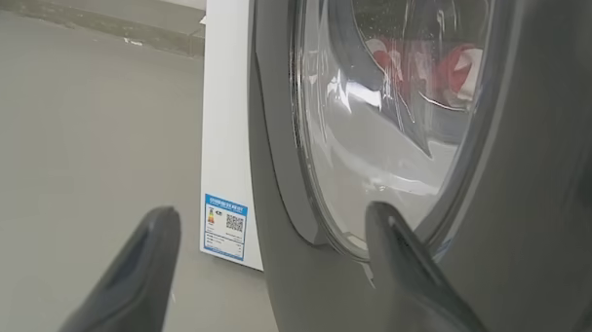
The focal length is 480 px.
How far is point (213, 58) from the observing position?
1.911 ft

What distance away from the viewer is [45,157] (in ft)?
3.17

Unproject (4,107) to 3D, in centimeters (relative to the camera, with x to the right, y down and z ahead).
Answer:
(-70.3, -14.0, 112.0)

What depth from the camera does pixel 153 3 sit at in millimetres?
1584

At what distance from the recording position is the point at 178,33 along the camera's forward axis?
1.42 metres

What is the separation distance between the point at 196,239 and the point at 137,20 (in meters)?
0.90

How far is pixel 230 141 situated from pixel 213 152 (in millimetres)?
36

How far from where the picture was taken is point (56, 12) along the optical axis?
5.035 ft

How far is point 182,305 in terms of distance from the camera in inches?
27.49

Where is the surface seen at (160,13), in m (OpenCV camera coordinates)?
(-0.437, -0.492, 1.518)

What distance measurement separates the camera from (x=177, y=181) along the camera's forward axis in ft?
3.13

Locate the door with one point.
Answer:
(591, 89)

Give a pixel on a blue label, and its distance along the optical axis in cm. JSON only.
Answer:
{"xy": [227, 227], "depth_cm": 71.2}

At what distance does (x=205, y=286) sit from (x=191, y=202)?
0.701ft

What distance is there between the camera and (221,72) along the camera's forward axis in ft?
1.93
